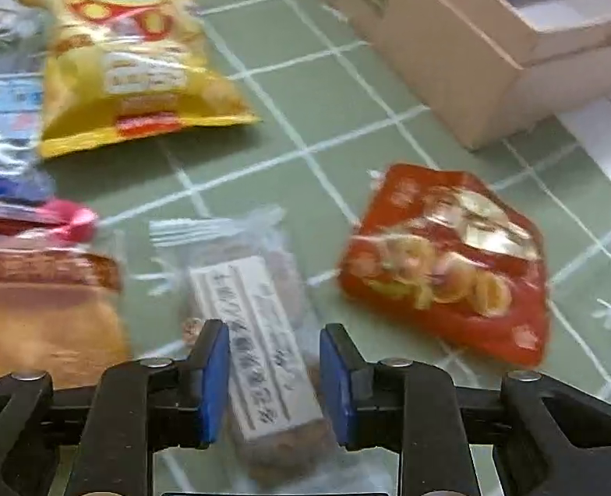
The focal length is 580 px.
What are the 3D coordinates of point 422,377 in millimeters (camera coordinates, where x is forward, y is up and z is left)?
(99, -23, -20)

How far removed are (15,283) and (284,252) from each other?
94 mm

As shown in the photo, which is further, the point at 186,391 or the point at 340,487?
the point at 340,487

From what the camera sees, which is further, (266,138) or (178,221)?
(266,138)

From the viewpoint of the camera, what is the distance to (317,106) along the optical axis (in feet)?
0.804

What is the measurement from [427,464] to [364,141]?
182 mm

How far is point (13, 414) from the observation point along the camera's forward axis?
0.255 feet

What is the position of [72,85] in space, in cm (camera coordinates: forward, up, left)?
(18.6, 5.6, 8.1)

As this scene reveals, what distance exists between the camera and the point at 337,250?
209 millimetres

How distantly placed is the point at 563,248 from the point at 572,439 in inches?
6.80

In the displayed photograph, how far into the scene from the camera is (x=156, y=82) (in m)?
0.200

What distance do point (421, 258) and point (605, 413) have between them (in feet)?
0.385

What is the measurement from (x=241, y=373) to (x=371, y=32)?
0.184m

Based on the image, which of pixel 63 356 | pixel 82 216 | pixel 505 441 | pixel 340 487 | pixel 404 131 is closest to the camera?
pixel 505 441

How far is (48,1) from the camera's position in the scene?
0.198 meters

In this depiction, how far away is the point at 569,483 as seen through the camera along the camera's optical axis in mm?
65

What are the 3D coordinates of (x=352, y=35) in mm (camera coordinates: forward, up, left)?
(278, 106, -24)

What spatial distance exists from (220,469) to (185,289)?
0.060 metres

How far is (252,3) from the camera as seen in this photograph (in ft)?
0.902

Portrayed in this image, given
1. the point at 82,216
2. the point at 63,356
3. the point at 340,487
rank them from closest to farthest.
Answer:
the point at 63,356 → the point at 340,487 → the point at 82,216

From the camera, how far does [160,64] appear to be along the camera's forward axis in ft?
0.665

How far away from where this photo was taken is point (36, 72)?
0.201 m

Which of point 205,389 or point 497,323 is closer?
point 205,389
